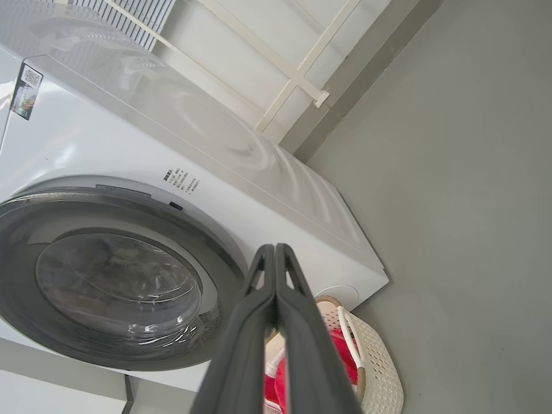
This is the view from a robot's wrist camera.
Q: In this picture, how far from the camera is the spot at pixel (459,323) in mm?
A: 478
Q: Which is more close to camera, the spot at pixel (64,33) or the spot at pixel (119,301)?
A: spot at pixel (64,33)
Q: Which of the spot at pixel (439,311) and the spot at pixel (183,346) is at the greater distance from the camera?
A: spot at pixel (183,346)
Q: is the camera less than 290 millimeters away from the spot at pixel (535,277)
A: no
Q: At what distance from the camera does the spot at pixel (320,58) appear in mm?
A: 1130
